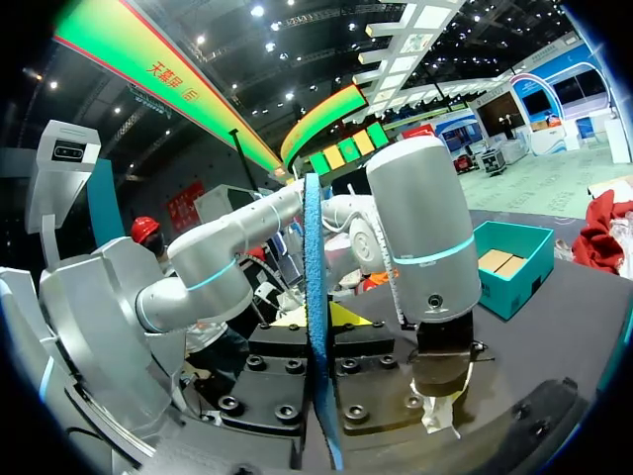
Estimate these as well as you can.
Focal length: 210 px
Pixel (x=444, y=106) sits 7.19 m from the camera.
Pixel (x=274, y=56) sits 4.32 m from the camera.
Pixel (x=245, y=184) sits 7.15 m from the camera.
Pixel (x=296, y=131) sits 7.23 m from the camera.
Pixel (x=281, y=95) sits 6.06 m from the camera.
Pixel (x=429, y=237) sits 0.17 m from the camera.
